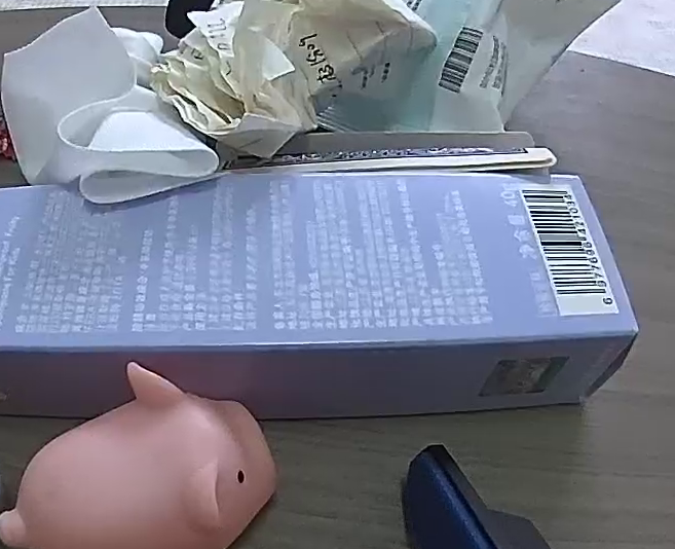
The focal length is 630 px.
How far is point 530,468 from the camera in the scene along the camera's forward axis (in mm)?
131

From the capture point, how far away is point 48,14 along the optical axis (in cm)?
23.5

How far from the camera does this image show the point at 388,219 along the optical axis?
0.422ft

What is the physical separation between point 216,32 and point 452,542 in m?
0.13

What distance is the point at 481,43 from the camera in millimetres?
169

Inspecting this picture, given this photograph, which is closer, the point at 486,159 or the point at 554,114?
the point at 486,159

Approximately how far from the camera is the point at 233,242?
0.401 feet

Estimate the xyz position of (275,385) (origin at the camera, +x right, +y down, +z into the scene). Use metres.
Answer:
(-0.011, 0.021, 0.119)

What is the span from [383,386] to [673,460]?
7.9 centimetres

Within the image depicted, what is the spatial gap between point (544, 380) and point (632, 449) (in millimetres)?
34

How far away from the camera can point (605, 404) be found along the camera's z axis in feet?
0.47

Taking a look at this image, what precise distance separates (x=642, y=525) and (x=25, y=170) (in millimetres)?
179

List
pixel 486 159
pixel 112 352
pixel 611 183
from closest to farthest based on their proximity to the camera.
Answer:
pixel 112 352, pixel 486 159, pixel 611 183

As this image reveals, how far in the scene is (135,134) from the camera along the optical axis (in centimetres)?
12.7

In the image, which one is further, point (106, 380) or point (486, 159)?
point (486, 159)

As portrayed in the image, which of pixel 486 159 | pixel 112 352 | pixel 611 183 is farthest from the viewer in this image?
pixel 611 183

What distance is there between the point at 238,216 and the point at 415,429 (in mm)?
59

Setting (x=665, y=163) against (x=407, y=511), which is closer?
(x=407, y=511)

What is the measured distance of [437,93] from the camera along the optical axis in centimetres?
17.3

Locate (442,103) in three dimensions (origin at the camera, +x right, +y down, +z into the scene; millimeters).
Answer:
(31, -48, 173)

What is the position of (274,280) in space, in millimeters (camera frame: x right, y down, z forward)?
(-12, 1, 118)

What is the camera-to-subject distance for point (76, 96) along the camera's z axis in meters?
0.14

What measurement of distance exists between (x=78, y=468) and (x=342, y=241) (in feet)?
0.21
